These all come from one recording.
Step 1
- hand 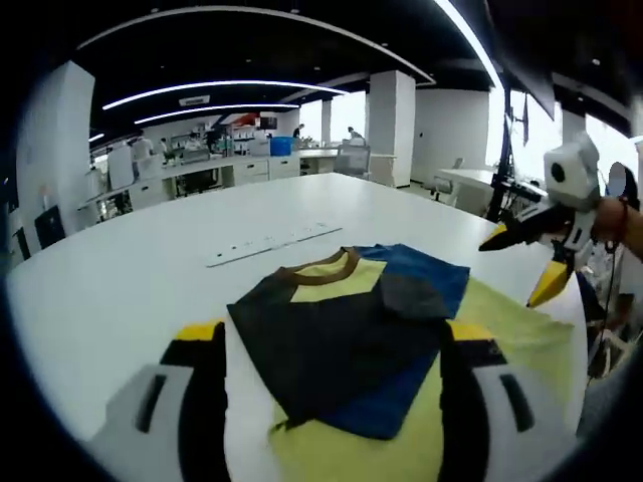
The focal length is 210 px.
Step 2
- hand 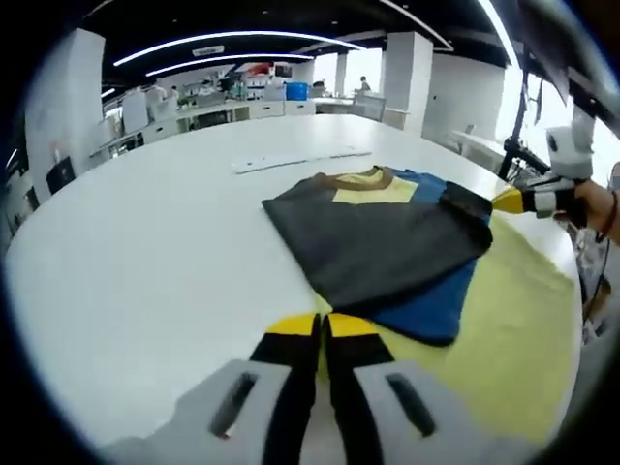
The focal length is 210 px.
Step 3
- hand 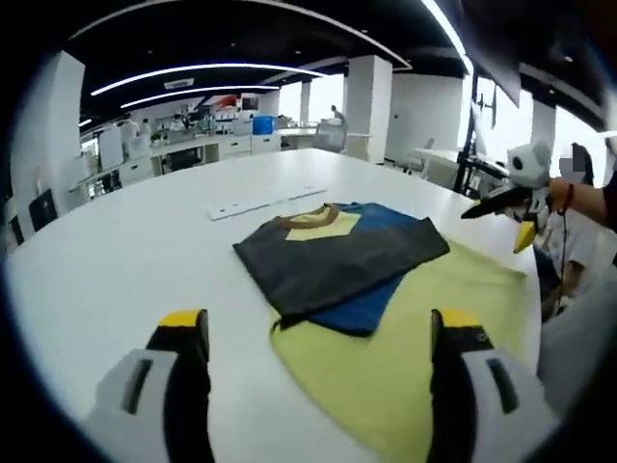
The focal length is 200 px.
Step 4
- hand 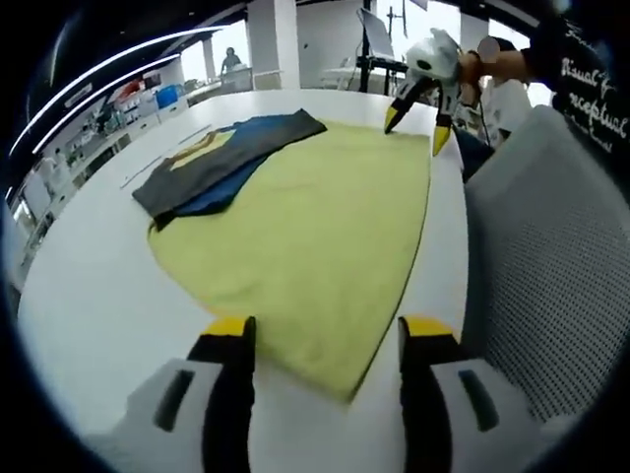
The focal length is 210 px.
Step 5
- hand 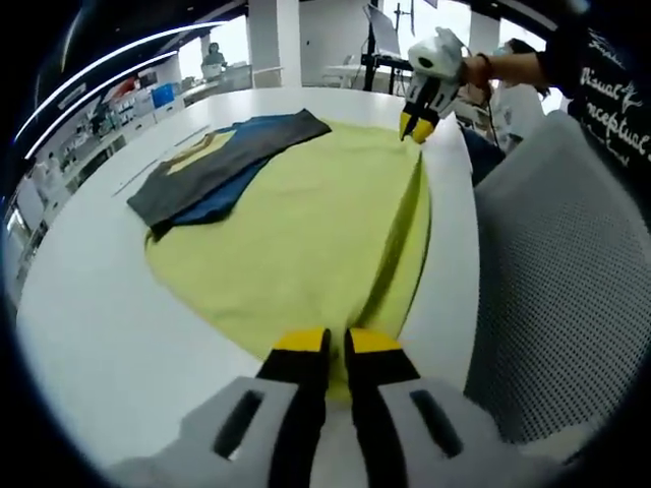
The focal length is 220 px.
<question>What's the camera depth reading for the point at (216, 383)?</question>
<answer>0.10 m</answer>
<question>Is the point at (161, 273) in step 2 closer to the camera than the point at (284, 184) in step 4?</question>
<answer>yes</answer>
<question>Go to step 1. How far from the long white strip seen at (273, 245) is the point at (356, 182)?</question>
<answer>0.65 m</answer>
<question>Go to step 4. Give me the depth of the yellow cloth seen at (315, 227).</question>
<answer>0.18 m</answer>
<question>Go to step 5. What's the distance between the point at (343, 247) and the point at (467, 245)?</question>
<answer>0.12 m</answer>
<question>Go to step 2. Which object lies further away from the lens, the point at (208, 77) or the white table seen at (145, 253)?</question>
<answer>the point at (208, 77)</answer>
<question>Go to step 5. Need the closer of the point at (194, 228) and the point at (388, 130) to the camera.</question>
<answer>the point at (194, 228)</answer>
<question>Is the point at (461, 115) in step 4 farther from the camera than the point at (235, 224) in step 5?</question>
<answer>yes</answer>
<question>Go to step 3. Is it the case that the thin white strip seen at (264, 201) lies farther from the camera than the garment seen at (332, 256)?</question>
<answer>yes</answer>
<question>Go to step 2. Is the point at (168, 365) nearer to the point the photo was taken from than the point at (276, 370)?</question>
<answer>no</answer>
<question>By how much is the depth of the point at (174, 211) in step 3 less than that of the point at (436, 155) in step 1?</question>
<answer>3.71 m</answer>
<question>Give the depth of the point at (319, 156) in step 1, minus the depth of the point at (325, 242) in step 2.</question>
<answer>2.49 m</answer>
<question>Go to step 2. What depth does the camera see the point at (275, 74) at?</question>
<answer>3.86 m</answer>
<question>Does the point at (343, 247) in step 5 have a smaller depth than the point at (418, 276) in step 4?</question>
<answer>no</answer>
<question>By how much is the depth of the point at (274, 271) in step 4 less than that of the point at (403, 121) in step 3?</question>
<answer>3.97 m</answer>
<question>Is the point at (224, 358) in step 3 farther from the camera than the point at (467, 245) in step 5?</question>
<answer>no</answer>
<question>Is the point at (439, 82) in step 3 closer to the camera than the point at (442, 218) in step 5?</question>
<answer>no</answer>
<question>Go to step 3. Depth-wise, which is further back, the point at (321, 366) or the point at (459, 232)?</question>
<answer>the point at (459, 232)</answer>
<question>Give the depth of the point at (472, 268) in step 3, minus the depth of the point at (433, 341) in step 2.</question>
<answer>0.15 m</answer>
